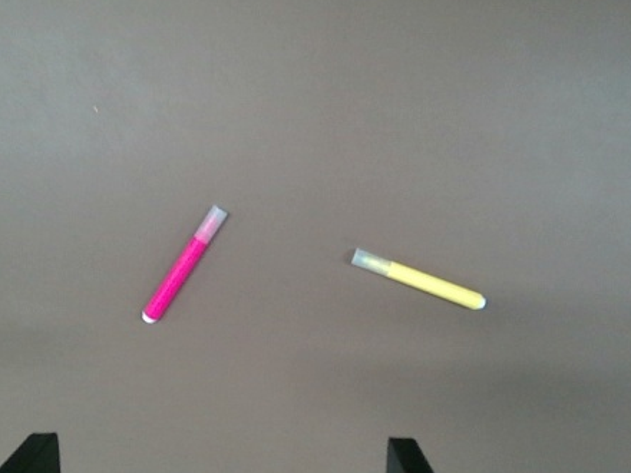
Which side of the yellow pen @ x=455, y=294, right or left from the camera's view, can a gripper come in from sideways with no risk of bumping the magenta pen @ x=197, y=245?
right

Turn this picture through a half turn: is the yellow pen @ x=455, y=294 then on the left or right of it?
left

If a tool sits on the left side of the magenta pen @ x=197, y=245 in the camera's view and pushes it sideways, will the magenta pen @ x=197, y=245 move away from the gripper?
no

